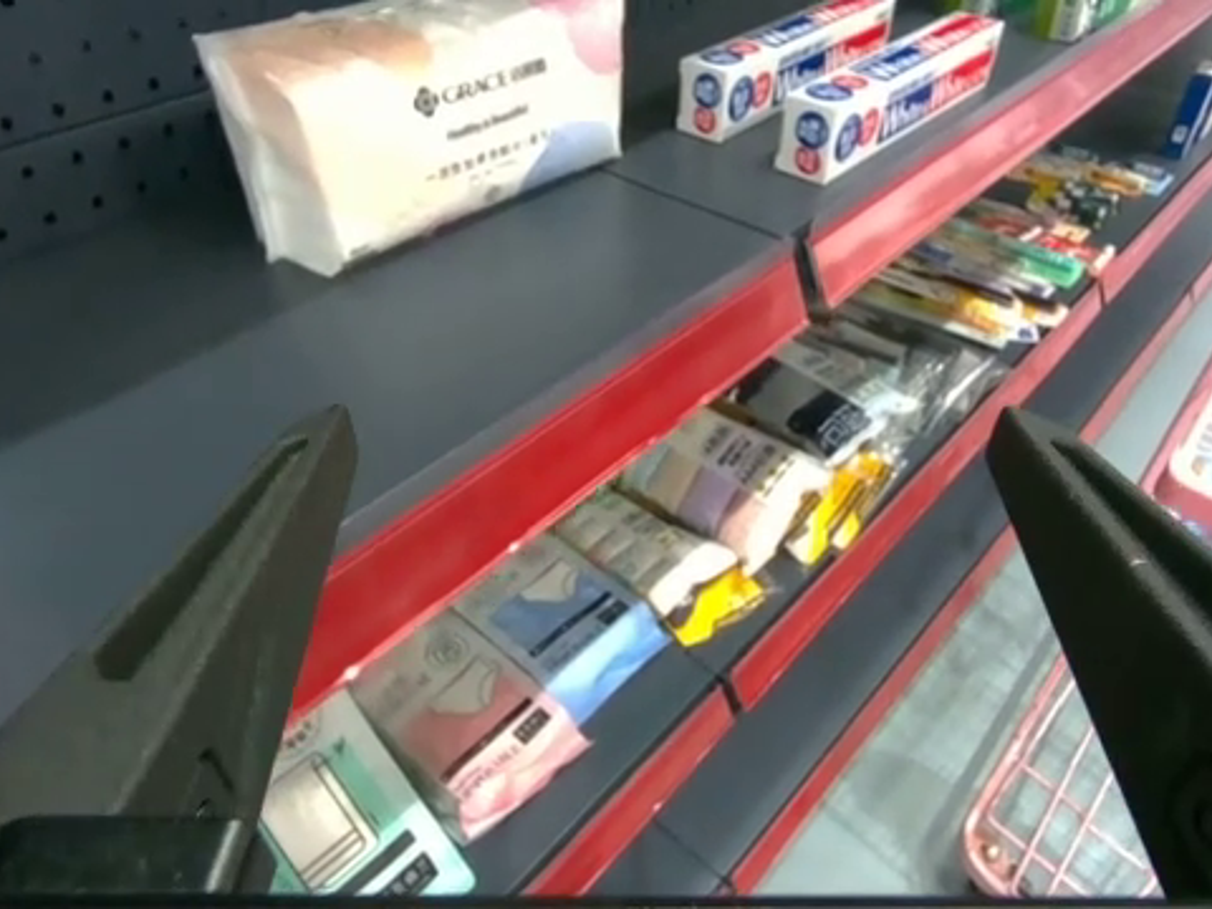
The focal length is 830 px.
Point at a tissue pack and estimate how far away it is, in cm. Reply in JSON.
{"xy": [405, 104], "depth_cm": 38.7}
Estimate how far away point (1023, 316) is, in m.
1.100
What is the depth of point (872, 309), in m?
1.081
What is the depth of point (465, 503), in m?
0.313
